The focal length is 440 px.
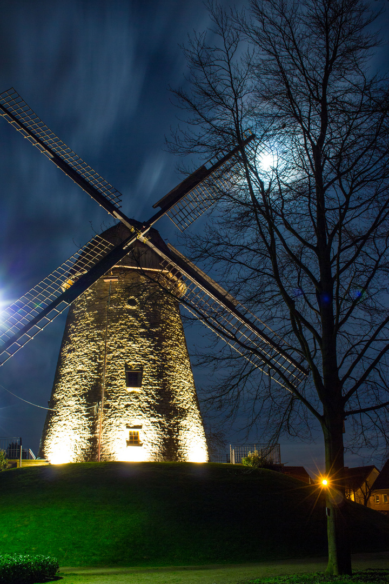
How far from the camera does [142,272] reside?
9.55 m

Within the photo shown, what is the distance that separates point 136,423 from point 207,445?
13.2 ft

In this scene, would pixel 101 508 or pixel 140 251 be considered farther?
pixel 140 251

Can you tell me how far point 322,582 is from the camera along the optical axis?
681 cm

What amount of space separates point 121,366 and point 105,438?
2853 millimetres

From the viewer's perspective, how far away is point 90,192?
1973 cm

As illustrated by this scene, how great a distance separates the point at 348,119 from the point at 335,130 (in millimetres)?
575

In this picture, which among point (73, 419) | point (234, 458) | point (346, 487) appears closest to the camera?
point (346, 487)

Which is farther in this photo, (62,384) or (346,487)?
(62,384)

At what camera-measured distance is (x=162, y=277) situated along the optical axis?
20.4 meters

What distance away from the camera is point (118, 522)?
42.5 ft

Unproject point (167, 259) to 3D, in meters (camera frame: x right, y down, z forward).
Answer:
(-1.21, -1.48, 20.03)

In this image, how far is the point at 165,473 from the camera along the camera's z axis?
16.2 meters

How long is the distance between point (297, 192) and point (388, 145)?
1.82 meters

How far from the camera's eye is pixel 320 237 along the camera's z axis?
28.9 ft

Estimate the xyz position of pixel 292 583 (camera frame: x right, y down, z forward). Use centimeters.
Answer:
(160, 474, 718)

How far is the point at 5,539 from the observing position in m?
11.9

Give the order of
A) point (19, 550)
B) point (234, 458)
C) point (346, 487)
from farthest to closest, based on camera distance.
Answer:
1. point (234, 458)
2. point (19, 550)
3. point (346, 487)

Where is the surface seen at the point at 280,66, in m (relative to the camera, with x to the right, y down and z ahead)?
(1.76, -4.61, 9.02)

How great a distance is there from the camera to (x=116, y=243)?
20.0 m

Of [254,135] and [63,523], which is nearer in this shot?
[254,135]

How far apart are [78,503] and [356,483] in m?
29.5

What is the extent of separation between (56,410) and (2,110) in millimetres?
13817
